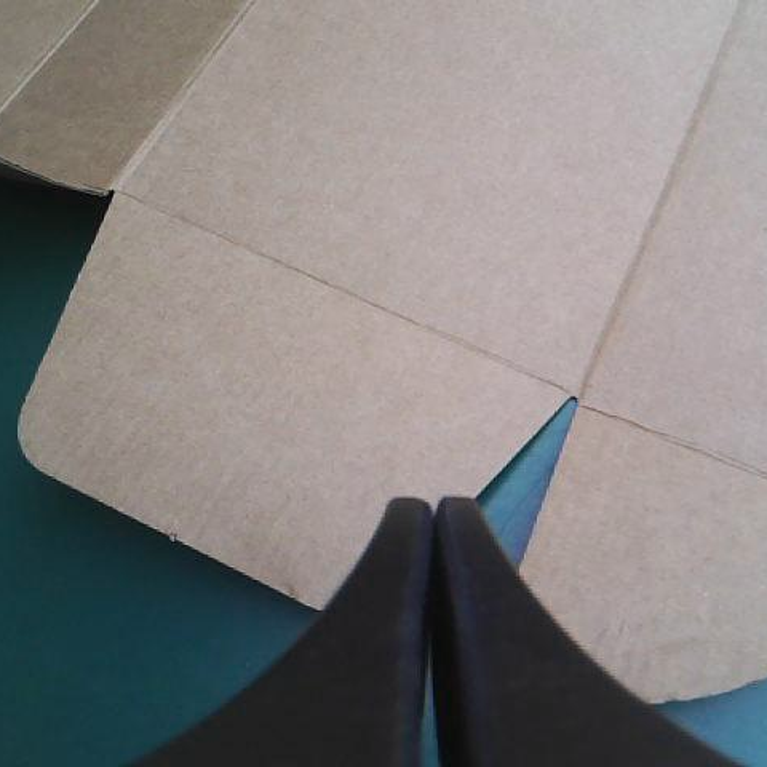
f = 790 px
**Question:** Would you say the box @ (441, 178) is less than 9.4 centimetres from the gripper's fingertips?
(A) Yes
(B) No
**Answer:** B

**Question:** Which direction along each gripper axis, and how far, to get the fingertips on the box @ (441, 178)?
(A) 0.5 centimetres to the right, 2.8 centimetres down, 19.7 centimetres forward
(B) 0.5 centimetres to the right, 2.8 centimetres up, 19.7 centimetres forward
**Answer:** B

